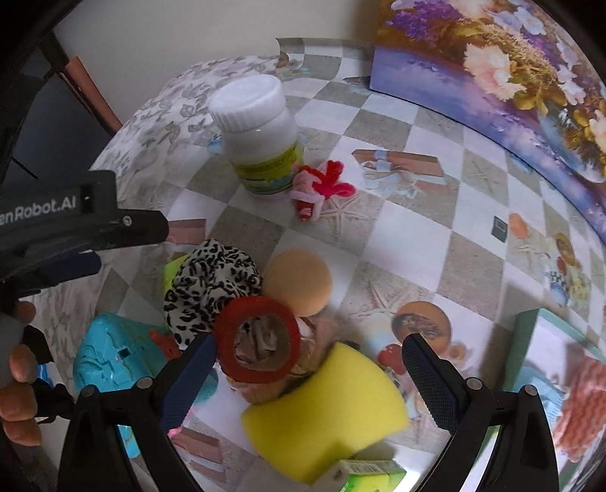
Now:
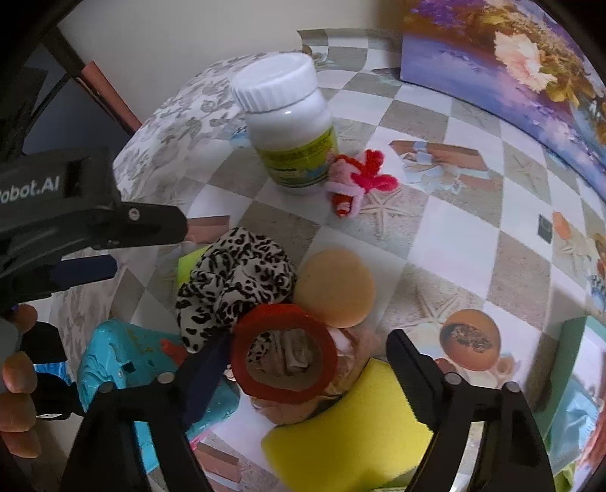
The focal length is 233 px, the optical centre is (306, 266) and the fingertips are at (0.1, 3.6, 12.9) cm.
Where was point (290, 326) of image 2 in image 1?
[262, 316]
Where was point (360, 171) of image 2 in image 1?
[320, 180]
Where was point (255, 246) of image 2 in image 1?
[225, 254]
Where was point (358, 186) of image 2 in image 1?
[318, 194]
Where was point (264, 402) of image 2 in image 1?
[241, 384]
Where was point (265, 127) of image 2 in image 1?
[238, 144]
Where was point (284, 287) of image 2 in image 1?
[256, 285]
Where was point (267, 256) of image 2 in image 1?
[238, 262]
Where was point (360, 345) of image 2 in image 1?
[320, 331]
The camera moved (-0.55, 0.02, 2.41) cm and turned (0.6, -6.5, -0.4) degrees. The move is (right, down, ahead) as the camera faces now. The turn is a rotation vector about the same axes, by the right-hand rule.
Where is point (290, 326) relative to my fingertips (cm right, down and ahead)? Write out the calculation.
Match in image 1: (262, 316)
Lens distortion: small
Without the rotation = (262, 316) rotated by (-0.6, 6.5, 0.4) degrees = (288, 318)
Disparity in y = 318 - 326 = -8 px, too small to triangulate
Depth by eye: about 10.8 cm
Right of the camera = (x - centre x) * depth / focal length = (290 - 306) * 10.8 / 233 = -0.7 cm
Down from the camera = (y - centre y) * depth / focal length = (326 - 266) * 10.8 / 233 = 2.8 cm
From the fingertips = (right, down, depth) - fingertips = (-0.7, 2.8, 10.8) - (0.1, 3.6, 12.9) = (-0.8, -0.8, -2.1) cm
Between the fingers? maybe
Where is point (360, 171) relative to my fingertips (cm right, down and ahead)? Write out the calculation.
Match in image 1: (320, 180)
Lens distortion: too large to triangulate
Depth by eye: about 14.7 cm
Right of the camera: about 3.6 cm
Down from the camera: about -6.5 cm
From the fingertips = (right, down, depth) - fingertips = (3.6, -6.5, 14.7) - (0.1, 3.6, 12.9) = (3.5, -10.1, 1.8) cm
Between the fingers? no
